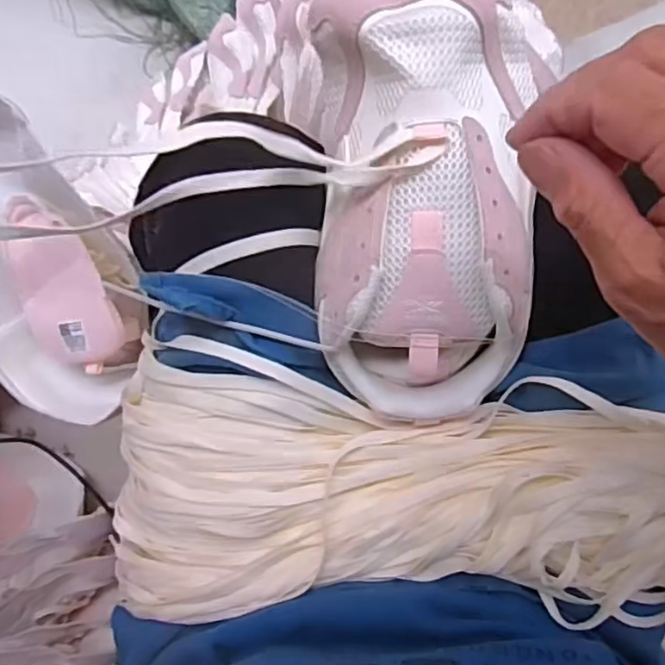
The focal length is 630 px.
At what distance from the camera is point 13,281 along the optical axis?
0.51m

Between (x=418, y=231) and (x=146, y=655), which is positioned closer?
(x=418, y=231)

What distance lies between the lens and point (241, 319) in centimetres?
34.7

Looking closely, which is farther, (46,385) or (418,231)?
(46,385)

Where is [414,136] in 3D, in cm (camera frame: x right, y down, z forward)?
(4.2, -9.4, 32.1)

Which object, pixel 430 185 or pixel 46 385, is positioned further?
pixel 46 385

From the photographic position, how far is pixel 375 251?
32.5cm

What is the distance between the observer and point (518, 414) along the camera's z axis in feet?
1.19

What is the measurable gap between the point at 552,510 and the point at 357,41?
0.845 ft

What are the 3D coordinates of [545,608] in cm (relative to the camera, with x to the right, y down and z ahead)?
(12.6, 16.4, 34.4)

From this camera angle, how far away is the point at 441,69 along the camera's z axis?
321mm

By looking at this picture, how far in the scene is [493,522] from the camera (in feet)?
1.09

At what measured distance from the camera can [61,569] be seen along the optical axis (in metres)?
0.70

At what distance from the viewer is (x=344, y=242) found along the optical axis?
0.34 metres

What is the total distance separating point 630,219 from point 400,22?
17.3 centimetres

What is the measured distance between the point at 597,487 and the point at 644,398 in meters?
0.06

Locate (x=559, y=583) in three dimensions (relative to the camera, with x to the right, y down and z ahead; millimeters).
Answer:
(127, 140, 325)

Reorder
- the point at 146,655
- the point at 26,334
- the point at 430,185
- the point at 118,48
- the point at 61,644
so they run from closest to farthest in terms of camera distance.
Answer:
the point at 430,185 → the point at 146,655 → the point at 26,334 → the point at 61,644 → the point at 118,48

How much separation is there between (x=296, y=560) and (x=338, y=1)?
0.29m

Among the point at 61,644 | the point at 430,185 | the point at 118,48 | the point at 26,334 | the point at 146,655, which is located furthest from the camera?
the point at 118,48

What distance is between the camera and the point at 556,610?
345 mm

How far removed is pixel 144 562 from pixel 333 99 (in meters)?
0.29

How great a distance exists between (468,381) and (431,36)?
176 millimetres
